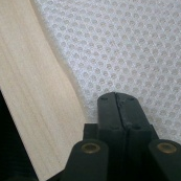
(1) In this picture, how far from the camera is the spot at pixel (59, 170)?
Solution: 11.3 cm.
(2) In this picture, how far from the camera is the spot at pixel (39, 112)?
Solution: 11.8 cm.
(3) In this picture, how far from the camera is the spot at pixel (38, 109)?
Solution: 11.8 cm.
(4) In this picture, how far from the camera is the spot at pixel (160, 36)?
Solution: 11.1 cm.
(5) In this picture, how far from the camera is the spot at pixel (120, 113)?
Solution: 8.1 cm.
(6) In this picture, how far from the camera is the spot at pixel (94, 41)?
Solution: 11.6 cm.
